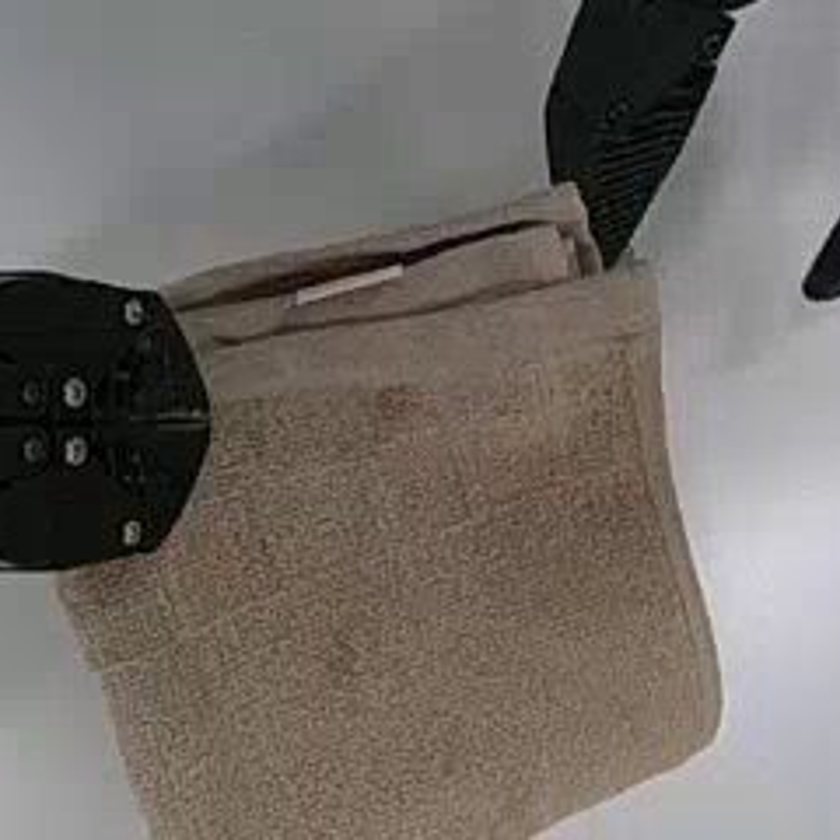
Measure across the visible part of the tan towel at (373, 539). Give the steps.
Real size ≈ 17.8 cm
Edges: (63, 591), (671, 491)
Size in pixels = √((671 - 63)² + (591 - 491)²) = 616 px
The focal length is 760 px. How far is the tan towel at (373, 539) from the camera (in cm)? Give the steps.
Distance = focal length · real size / size in pixels = 760 · 17.8 / 616 = 22.0 cm
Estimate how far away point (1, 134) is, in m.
0.199
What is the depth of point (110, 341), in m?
0.158
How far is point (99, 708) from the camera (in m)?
0.225
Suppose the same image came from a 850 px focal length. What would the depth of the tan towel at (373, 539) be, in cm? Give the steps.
Distance = focal length · real size / size in pixels = 850 · 17.8 / 616 = 24.6 cm
